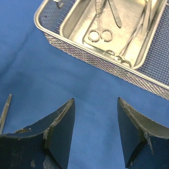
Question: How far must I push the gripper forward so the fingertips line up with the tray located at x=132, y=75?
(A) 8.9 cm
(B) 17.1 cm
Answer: A

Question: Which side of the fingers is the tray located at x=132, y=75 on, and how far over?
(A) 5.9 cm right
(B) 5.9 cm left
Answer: A

